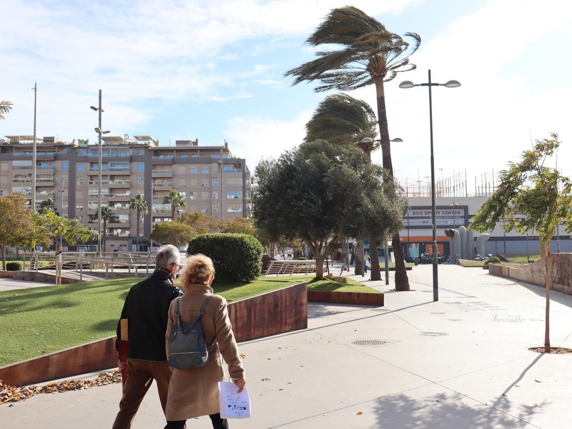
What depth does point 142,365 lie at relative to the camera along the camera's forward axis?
386 cm

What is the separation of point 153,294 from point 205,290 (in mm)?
585

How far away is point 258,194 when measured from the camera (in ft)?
58.0

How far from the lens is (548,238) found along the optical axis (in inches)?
324

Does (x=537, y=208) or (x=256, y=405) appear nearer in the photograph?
(x=256, y=405)

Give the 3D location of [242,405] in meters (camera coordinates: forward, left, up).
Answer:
(3.29, 0.28, -1.22)

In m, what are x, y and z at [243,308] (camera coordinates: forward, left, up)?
(9.34, 0.77, -1.70)

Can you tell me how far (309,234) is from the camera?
56.8 feet

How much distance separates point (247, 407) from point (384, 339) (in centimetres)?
640

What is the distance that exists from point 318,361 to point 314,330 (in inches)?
123

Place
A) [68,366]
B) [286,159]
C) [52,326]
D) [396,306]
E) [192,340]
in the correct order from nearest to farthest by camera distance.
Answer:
[192,340] < [68,366] < [52,326] < [396,306] < [286,159]

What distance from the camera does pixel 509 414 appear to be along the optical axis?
4838 millimetres

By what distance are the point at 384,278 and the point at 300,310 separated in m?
18.9

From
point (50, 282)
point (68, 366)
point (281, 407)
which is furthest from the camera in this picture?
point (50, 282)

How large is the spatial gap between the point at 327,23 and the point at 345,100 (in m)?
6.62

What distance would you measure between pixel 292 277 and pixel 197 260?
15.1m

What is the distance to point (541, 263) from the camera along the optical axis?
22.5 meters

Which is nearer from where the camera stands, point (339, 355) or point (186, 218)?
point (339, 355)

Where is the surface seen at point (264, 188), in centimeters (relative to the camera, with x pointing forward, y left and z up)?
(1759, 74, 90)

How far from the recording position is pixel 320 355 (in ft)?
25.9

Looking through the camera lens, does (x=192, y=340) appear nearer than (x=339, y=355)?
Yes

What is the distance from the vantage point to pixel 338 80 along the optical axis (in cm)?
2214

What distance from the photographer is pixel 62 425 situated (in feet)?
15.4
